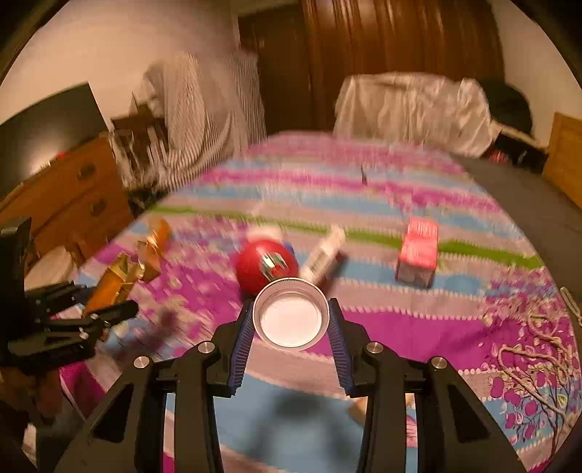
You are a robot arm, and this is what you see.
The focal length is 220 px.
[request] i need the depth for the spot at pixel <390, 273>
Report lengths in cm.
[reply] Roughly 27.9 centimetres.
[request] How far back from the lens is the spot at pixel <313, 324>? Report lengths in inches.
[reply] 4.7 inches from the camera.
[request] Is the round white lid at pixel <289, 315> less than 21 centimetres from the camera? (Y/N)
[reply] Y.
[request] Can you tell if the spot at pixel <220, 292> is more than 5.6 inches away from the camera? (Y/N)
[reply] Y.
